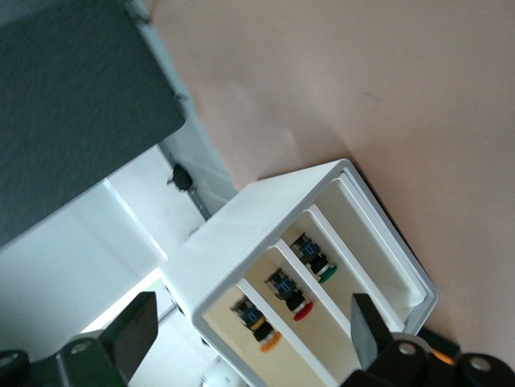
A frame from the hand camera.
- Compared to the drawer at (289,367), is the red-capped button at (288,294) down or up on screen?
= up
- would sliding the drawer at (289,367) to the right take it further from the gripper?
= yes
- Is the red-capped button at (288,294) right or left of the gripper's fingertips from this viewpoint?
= right
